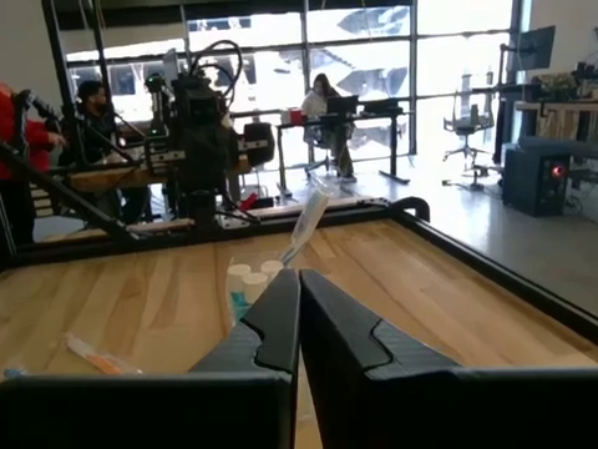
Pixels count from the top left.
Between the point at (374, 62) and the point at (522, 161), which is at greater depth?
The point at (374, 62).
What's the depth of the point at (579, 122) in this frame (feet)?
10.7 feet.
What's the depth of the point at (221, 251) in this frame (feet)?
2.3 feet.
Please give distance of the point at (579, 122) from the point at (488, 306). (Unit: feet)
11.5 feet.
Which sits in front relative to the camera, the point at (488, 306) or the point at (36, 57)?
The point at (488, 306).
